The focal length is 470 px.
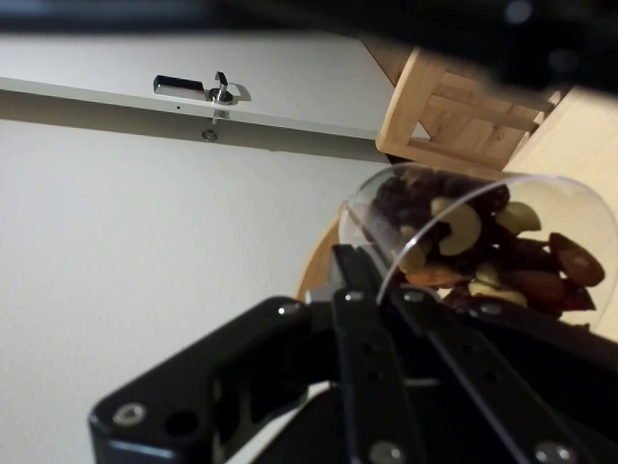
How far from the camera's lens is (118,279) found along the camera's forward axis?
1.227 metres

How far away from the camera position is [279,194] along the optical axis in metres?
1.768

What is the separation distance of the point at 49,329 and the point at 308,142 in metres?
1.323

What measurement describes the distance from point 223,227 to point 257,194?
0.826 feet

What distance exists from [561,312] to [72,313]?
1163mm

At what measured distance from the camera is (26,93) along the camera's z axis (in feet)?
5.181

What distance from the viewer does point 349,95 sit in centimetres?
221.9

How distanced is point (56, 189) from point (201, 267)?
1.631 feet

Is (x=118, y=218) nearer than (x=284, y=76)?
Yes

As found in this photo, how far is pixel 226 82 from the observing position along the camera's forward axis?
1.748 metres

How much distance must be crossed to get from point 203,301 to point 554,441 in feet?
4.139

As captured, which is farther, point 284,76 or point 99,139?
point 284,76

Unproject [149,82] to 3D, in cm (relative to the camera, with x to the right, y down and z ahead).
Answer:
(-57.7, -54.2, 167.3)

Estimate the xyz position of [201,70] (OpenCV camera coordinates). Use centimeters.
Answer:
(-42.9, -64.5, 186.2)

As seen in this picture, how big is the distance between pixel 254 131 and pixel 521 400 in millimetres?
1942

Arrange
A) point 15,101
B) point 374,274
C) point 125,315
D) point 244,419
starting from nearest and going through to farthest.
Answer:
point 244,419, point 374,274, point 125,315, point 15,101

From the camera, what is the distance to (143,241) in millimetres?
1350

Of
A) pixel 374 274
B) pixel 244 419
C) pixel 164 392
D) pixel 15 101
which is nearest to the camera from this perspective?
pixel 164 392

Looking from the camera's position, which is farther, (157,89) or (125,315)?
(157,89)

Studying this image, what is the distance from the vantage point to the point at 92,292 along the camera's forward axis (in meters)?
1.171

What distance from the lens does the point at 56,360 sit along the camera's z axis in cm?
102.1

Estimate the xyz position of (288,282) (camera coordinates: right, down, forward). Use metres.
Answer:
(-0.064, 0.156, 1.458)

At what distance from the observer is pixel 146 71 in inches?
67.72
